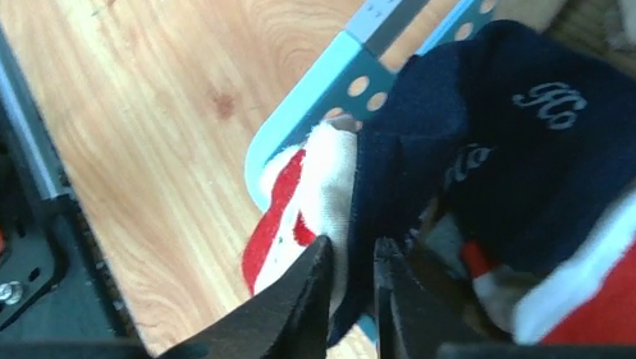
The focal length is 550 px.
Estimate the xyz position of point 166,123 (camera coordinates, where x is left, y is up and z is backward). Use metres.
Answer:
(0.089, 0.034, -0.339)

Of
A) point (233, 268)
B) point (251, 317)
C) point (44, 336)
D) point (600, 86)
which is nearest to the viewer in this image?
point (251, 317)

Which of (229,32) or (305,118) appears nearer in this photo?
(305,118)

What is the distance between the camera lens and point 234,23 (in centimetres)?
32.9

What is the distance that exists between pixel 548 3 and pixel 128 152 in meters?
0.26

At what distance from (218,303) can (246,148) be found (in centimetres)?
8.4

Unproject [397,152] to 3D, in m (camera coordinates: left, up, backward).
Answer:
(-0.020, 0.007, -0.133)

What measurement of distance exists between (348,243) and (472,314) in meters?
0.08

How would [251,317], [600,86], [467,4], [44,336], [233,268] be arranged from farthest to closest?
[44,336] → [233,268] → [467,4] → [600,86] → [251,317]

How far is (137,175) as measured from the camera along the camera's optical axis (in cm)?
34.3

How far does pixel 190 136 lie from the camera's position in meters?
0.33

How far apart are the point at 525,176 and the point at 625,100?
0.131 ft

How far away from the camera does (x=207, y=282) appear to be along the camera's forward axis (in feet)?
0.99

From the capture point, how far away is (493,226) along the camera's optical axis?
0.593 feet

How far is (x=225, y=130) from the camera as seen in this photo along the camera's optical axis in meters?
0.32

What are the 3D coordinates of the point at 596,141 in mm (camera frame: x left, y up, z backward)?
(-88, 12, -165)

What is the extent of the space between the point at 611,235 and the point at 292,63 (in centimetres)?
20.0

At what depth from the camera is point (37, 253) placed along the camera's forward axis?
35.4 cm

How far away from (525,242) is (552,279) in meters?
0.02

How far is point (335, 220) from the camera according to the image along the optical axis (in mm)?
133

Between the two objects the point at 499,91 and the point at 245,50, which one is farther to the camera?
the point at 245,50

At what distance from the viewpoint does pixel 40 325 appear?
35.3 centimetres

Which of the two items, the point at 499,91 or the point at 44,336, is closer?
the point at 499,91
